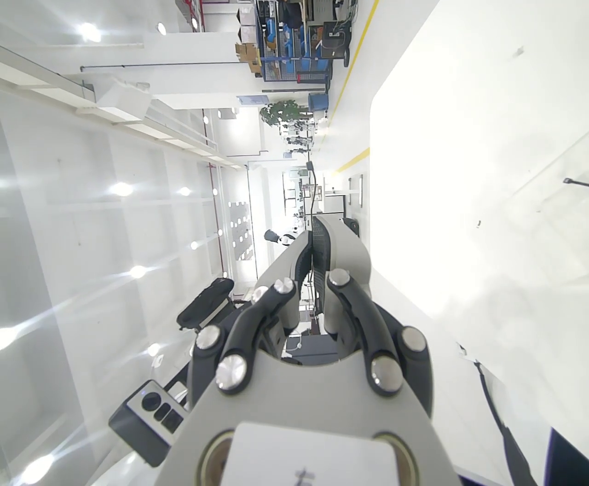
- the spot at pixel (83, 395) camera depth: 333.7 cm.
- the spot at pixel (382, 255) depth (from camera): 65.8 cm.
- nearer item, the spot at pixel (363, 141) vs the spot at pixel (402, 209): The spot at pixel (402, 209).
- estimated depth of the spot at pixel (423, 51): 40.4 cm.
